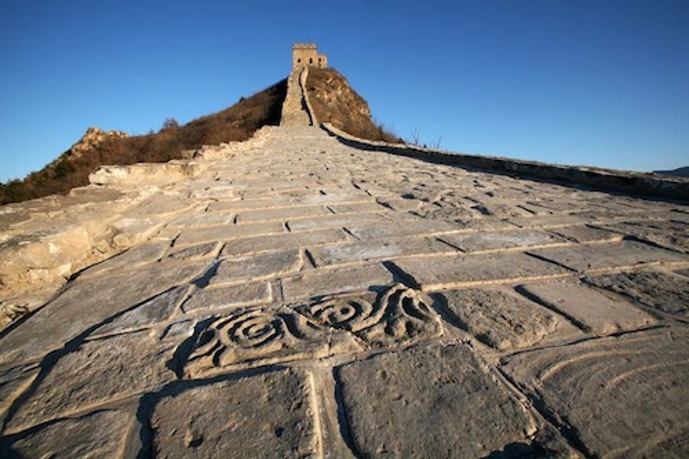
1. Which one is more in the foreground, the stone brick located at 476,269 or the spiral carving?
The spiral carving.
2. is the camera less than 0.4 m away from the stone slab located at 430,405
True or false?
False.
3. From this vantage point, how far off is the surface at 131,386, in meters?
0.627 m.
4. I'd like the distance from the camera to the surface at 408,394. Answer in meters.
0.594 m.
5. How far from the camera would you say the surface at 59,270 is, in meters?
1.065 m.
